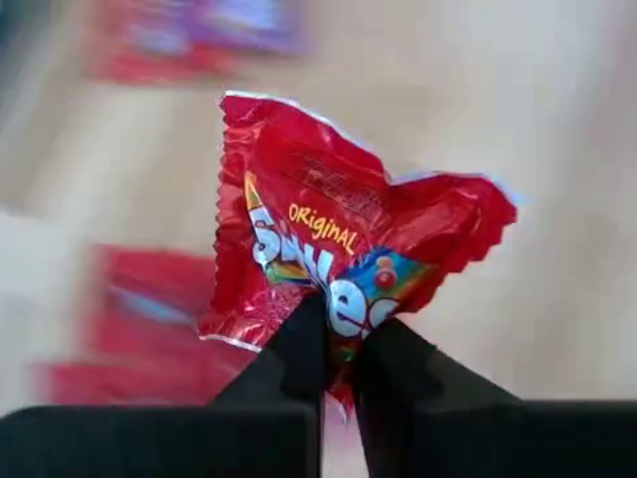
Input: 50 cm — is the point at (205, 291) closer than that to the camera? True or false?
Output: true
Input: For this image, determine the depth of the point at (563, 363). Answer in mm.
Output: approximately 210 mm
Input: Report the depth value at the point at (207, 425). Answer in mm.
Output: approximately 34 mm
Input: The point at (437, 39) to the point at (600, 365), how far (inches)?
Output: approximately 7.1 in
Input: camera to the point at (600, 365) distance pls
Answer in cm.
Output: approximately 21.0 cm
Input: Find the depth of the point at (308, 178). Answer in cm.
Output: approximately 9.3 cm
